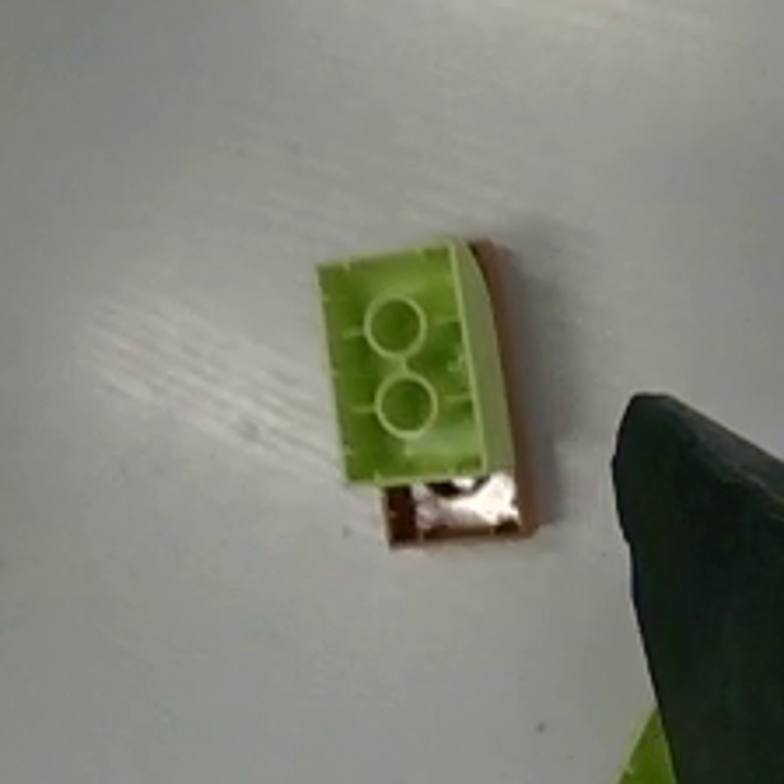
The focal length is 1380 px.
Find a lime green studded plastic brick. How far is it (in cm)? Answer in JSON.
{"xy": [421, 397], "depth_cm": 28.2}
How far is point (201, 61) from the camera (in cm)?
33.0
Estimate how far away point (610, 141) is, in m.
0.289
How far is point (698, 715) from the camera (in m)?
0.120
